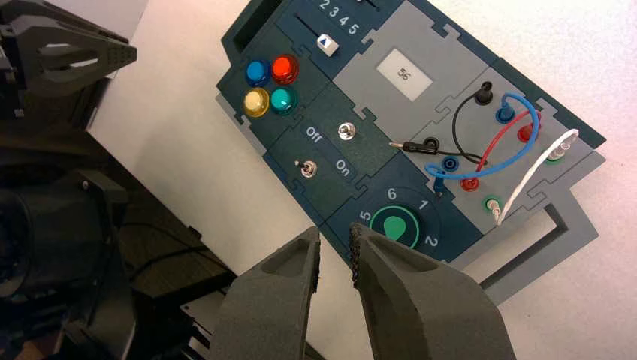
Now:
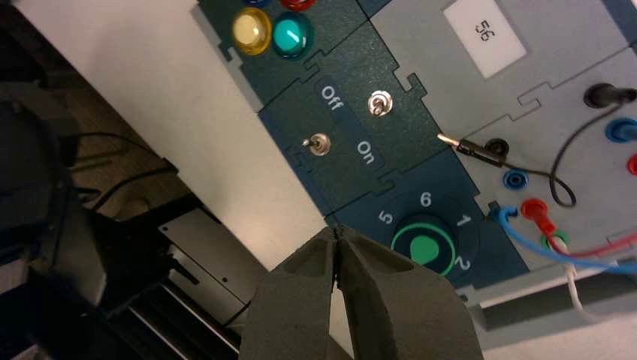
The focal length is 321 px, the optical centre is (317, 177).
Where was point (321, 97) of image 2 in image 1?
[306, 135]
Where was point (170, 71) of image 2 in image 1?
[198, 154]
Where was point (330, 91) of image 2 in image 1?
[312, 130]
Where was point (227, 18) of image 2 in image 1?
[240, 96]
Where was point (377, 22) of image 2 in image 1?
[337, 81]
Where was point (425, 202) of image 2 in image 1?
[392, 196]
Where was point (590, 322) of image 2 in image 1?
[542, 273]
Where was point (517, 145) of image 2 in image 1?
[443, 139]
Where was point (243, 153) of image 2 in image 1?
[254, 207]
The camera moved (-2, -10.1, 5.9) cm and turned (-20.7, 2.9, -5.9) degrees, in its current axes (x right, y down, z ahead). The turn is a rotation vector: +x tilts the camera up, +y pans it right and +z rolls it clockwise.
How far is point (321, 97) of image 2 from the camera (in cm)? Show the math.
Match in image 1: (306, 135)
Lens distortion: small
Without the rotation = (306, 135) rotated by (20.7, -2.9, 5.9) degrees = (299, 3)
Shift in y = 3 - 97 = -94 px
Pixels from centre = 3 - 177 = -174 px
Depth = (focal length * move down - pixels from centre * move ahead) / shift = (321 * (-10.1) - (-174) * 5.9) / (-94) = (-3242.1 - (-1026.6)) / (-94) = -2215.5 / (-94) = 23.6 cm
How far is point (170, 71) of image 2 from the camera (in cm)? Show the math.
Match in image 1: (198, 154)
Lens distortion: small
Without the rotation = (198, 154) rotated by (20.7, -2.9, 5.9) degrees = (175, 11)
Shift in y = 11 - 71 = -60 px
Pixels from centre = 11 - 177 = -166 px
Depth = (focal length * move down - pixels from centre * move ahead) / shift = (321 * (-10.1) - (-166) * 5.9) / (-60) = (-3242.1 - (-979.4)) / (-60) = -2262.7 / (-60) = 37.7 cm
